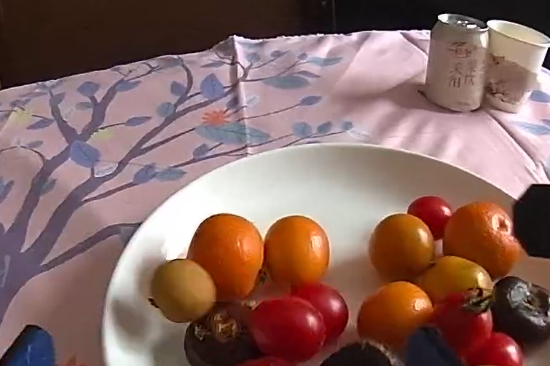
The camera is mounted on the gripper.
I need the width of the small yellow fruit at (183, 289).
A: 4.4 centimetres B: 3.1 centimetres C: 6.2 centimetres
B
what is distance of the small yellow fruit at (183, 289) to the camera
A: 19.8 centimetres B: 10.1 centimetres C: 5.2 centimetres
A
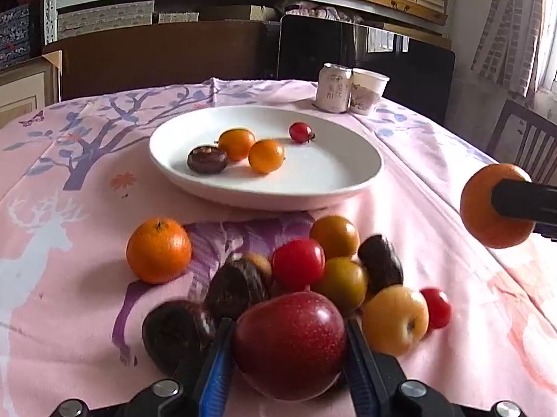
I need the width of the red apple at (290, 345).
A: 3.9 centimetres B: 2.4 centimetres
A
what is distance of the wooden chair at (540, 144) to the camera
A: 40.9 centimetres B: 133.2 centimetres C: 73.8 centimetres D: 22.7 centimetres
C
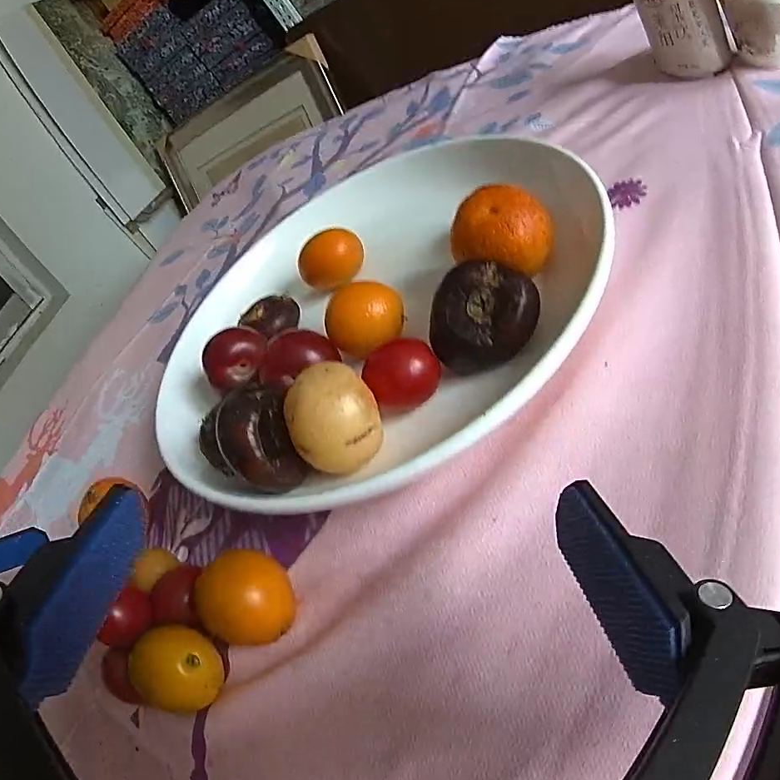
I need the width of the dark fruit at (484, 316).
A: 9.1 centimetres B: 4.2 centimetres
B
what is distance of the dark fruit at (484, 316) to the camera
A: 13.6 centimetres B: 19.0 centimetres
B
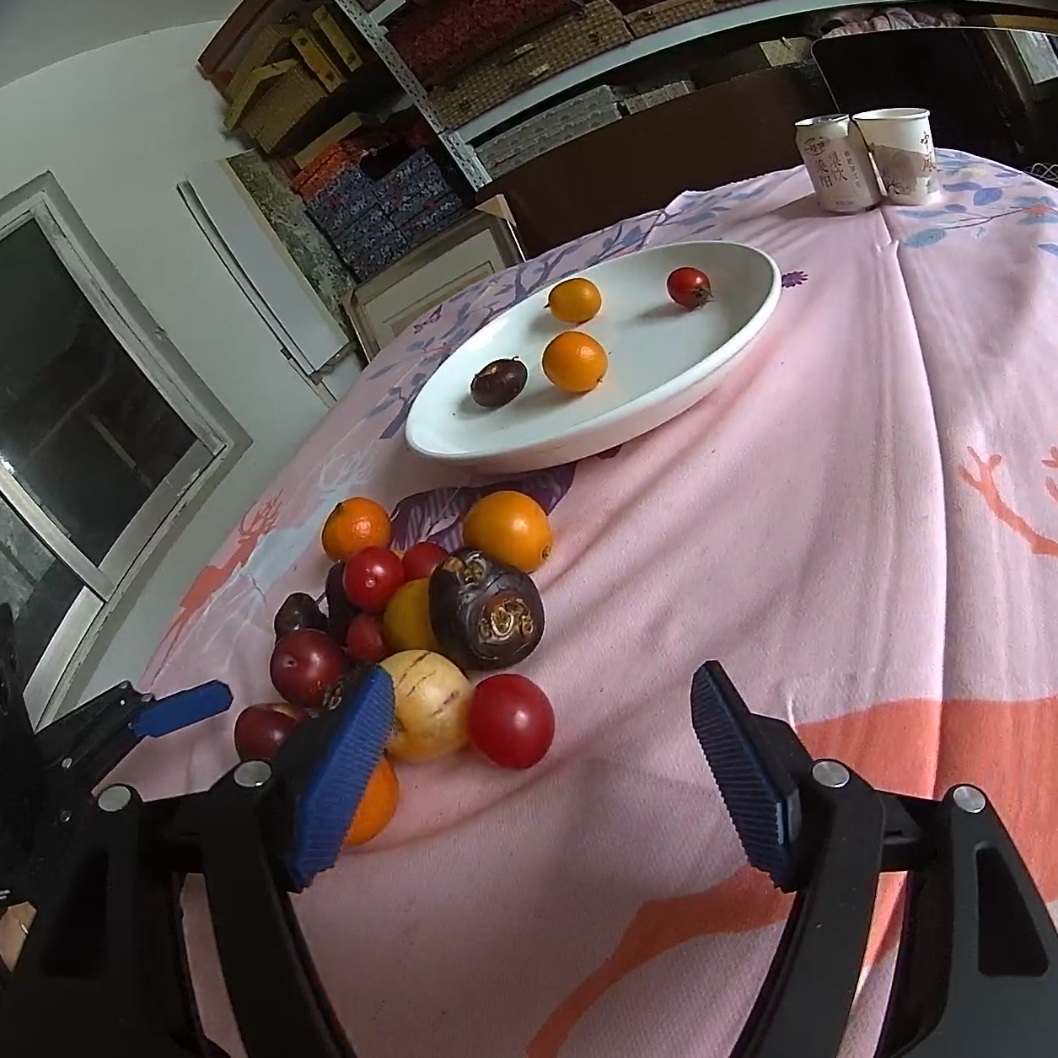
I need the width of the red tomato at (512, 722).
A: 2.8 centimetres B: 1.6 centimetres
A
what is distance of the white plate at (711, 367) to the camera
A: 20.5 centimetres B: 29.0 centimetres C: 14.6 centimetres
A
